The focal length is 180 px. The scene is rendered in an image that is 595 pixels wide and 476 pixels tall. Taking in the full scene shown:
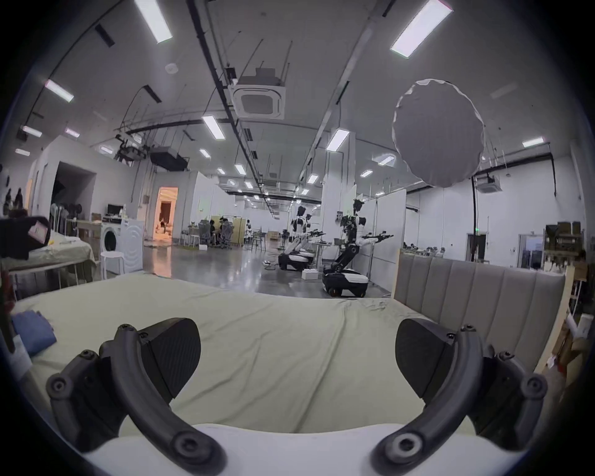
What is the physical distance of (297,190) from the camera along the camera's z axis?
28.746 ft

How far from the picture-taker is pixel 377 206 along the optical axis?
11.139ft

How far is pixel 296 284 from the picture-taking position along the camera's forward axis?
120.95 inches

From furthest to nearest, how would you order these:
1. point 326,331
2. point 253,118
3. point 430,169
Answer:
point 253,118
point 430,169
point 326,331

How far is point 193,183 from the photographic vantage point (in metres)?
6.37

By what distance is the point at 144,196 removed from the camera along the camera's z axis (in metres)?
5.51

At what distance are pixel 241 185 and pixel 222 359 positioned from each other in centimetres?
919.2

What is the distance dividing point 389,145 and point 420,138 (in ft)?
23.21

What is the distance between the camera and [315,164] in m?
7.58

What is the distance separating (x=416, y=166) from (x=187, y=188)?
7748mm

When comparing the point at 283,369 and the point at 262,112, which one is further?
the point at 262,112

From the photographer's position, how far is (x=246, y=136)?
7129mm

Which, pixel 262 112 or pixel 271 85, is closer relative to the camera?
pixel 271 85

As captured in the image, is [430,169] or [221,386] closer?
[221,386]

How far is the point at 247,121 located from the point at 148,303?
7.55 m

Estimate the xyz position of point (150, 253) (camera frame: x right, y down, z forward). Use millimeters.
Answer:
(-3899, 389, 3630)

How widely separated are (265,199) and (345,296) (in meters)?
6.95

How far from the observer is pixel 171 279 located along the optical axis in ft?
3.31

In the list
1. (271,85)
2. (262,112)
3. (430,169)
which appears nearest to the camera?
(430,169)

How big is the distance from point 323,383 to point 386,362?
242mm

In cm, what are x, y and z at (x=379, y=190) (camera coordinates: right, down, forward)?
(472.5, -276.8, 917.4)

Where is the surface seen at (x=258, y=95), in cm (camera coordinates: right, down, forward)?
(-70.2, -259.5, 246.3)

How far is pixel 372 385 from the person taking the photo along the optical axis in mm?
349
